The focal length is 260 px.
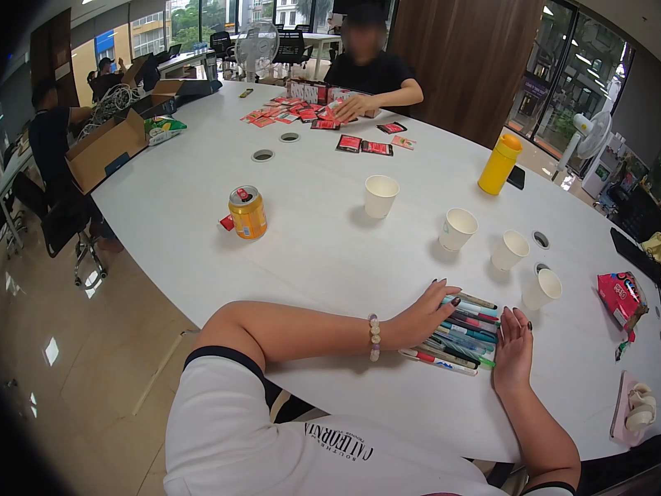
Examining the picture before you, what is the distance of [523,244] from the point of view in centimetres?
40.9

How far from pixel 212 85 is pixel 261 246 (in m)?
1.013

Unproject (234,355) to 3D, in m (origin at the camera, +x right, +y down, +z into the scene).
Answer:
(-0.102, 0.113, 0.237)

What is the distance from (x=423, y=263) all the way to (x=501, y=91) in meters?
1.361

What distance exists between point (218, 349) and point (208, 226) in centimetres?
31.5

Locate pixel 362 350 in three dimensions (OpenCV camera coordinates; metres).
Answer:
(0.040, 0.137, 0.319)

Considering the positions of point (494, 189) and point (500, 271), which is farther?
point (494, 189)

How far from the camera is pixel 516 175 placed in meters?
0.680

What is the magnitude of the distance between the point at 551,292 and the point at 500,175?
365mm

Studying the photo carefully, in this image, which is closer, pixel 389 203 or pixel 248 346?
pixel 248 346

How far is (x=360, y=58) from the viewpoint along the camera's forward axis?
2.783 ft

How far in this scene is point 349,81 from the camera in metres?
0.954

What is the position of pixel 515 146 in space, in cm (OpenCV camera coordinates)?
(47.3, -25.9, 49.0)

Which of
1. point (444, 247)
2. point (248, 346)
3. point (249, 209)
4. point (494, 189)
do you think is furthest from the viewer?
point (494, 189)

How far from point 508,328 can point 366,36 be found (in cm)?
107.5

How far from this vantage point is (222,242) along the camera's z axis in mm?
463

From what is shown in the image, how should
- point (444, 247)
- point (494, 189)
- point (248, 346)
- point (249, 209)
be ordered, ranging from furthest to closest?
point (494, 189)
point (444, 247)
point (249, 209)
point (248, 346)

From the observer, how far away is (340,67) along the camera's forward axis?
0.984 meters

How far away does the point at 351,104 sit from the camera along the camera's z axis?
68.9 cm

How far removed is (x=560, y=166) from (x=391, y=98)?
4.433 ft

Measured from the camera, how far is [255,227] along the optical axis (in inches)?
17.58

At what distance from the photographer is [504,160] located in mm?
526

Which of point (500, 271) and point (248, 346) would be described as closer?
point (248, 346)
